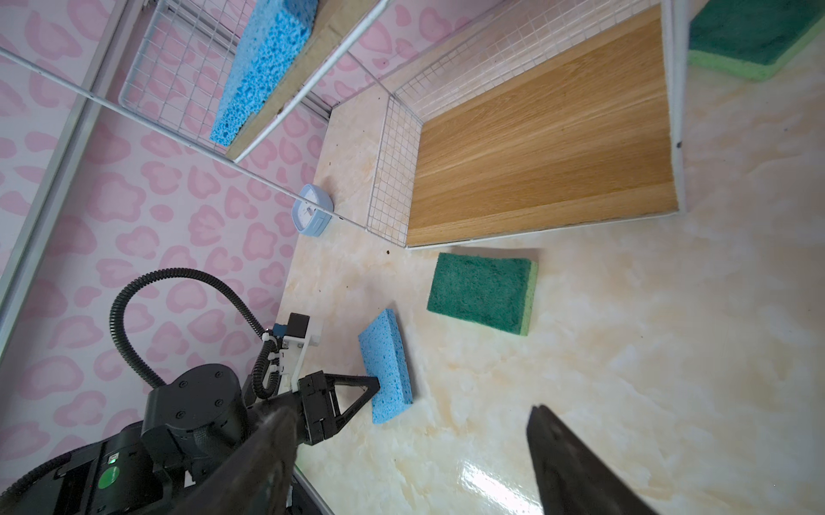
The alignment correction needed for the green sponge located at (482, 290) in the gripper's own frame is 3.0 inches to the right and 3.0 inches down.
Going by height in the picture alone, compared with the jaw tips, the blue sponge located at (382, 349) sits higher.
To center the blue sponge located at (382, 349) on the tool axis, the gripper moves 1.5 inches to the left and 7.5 inches down.
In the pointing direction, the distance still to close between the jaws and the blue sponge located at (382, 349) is 9.3 inches.
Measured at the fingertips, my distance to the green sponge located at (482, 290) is 8.9 inches.
